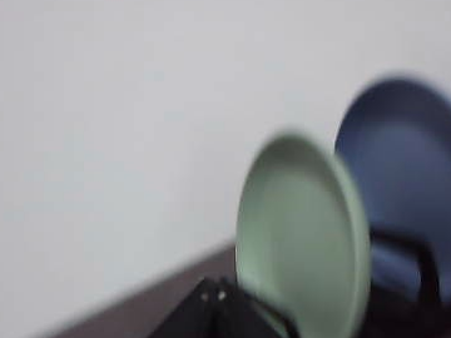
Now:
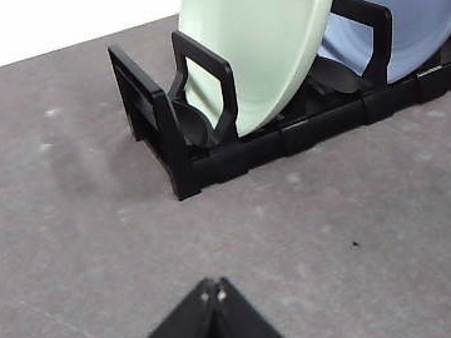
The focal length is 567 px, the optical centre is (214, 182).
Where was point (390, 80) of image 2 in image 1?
[445, 301]
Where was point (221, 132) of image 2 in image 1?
out of view
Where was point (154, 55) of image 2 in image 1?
hidden
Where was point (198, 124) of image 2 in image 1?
out of view
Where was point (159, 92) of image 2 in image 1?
out of view
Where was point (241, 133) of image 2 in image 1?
out of view
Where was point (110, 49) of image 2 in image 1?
hidden
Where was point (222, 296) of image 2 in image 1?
on the gripper
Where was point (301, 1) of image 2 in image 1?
[345, 253]
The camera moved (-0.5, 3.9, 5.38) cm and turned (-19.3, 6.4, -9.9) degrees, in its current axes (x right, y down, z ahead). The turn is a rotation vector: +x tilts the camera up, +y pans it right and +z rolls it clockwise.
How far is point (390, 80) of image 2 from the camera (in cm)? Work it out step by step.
Match in image 1: (445, 301)
Lens distortion: small
With the camera's turn undone = (445, 301) rotated by (19.3, -6.4, 9.9) degrees = (363, 138)
Disparity in y = 138 − 80 = 58 px
Pixels from centre = 138 − 182 = -44 px
Depth = (focal length × move down − pixels from centre × move ahead) ÷ disparity = (567 × 3.9 − (-44) × 5.38) ÷ 58 = (2211.3 − (-236.72)) ÷ 58 = 2448.02 ÷ 58 = 42.2 cm
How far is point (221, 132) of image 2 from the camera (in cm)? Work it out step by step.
Match in image 1: out of view, so can't triangulate
Depth ≈ 39.0 cm
